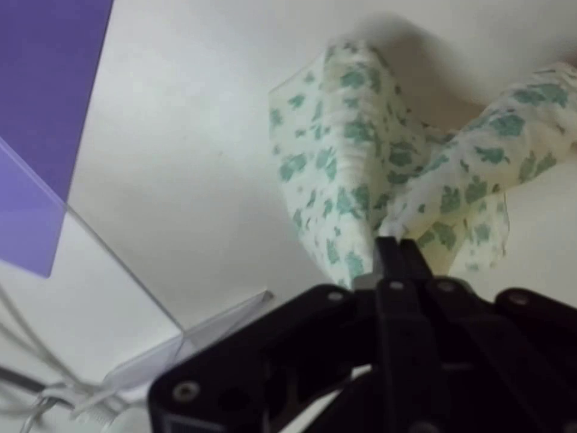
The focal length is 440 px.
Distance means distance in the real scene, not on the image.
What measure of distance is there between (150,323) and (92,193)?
0.141 m

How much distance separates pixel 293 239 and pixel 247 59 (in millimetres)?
150

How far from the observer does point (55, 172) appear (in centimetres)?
39.2

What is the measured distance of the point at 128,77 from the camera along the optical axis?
0.348m

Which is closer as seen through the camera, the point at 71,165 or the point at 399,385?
the point at 399,385

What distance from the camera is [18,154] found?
1.280ft

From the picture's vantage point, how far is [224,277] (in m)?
0.412

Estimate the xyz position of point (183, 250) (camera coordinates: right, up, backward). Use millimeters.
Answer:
(-95, -31, -406)

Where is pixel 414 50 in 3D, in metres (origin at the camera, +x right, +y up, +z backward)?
(0.090, 0.118, -0.310)

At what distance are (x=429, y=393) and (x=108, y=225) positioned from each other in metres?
0.381

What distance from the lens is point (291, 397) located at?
0.107 meters

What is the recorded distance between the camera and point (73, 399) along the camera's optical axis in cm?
48.9

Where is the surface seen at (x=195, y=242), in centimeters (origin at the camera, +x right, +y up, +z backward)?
(-8.2, -2.3, -39.9)

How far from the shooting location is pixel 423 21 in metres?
0.302

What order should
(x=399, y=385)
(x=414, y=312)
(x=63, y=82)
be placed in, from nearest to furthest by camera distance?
(x=399, y=385) < (x=414, y=312) < (x=63, y=82)

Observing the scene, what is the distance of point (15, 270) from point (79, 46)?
0.229 metres

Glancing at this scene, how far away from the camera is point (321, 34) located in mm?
311

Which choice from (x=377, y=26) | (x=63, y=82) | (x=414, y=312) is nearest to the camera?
(x=414, y=312)

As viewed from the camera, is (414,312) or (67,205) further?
(67,205)

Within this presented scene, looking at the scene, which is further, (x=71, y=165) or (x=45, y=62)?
(x=71, y=165)

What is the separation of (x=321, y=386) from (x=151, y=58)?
29.7 cm

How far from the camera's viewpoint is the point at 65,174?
1.286 ft
